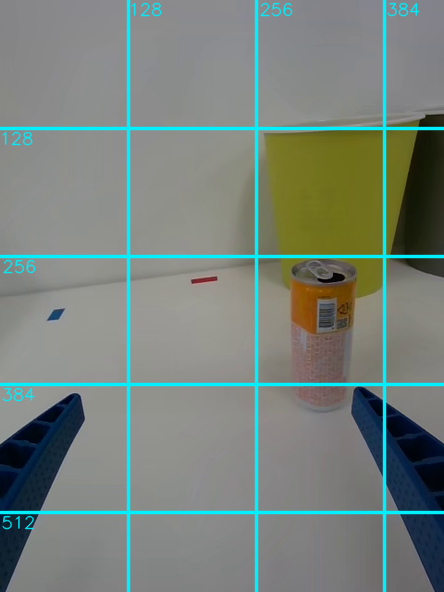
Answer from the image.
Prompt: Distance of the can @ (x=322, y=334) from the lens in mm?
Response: 295

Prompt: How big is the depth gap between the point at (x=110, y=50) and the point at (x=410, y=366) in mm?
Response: 128

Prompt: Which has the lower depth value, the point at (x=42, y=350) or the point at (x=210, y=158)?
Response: point at (x=42, y=350)

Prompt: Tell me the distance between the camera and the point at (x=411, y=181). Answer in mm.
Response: 538

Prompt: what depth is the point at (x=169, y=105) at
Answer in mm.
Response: 544

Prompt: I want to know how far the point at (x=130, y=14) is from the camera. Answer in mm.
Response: 490

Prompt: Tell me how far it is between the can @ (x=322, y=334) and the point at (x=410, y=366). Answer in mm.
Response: 150

